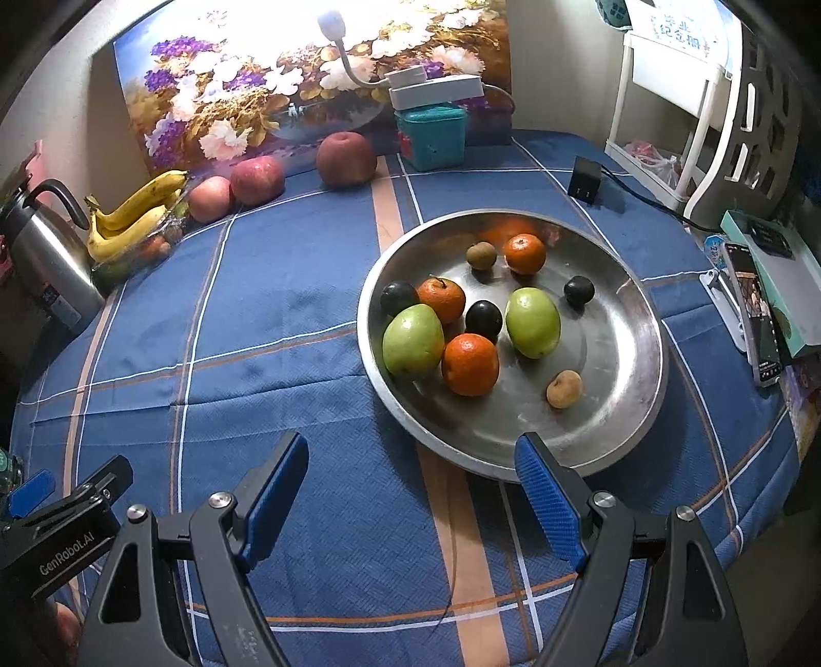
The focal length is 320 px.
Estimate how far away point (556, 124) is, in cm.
44.5
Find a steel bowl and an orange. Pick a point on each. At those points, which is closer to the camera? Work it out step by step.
Steel bowl: at (611, 344), depth ≈ 21.9 cm
Orange: at (468, 359), depth ≈ 18.7 cm
Depths: 18.7 < 21.9
Answer: orange
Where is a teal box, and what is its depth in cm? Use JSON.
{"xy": [431, 133], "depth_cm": 32.1}
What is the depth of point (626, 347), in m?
0.210
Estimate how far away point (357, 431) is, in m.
0.204
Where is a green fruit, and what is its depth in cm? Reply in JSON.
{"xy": [531, 316], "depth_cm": 19.8}
